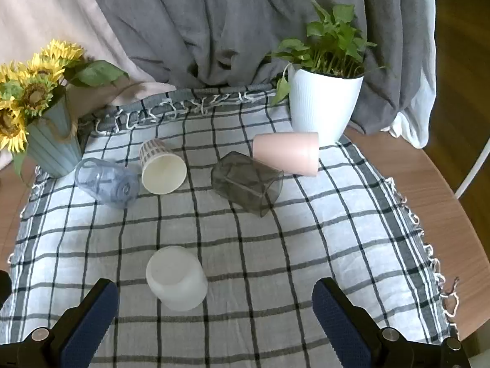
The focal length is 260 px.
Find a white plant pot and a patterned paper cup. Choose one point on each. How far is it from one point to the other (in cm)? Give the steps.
White plant pot: at (325, 106), depth ≈ 38.4 cm
Patterned paper cup: at (162, 169), depth ≈ 39.6 cm
Gap across the image ≈ 29.5 cm
Depth gap = 39.6 − 38.4 = 1.2 cm
Total distance = √(gap across the image² + depth gap²) = √(29.5² + 1.2²) = 29.5 cm
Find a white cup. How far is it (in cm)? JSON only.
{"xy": [176, 277], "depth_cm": 26.7}
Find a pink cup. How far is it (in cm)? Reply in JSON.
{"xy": [288, 152], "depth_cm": 37.9}
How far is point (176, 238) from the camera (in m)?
0.369
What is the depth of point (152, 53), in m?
0.512
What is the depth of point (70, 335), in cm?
6.9
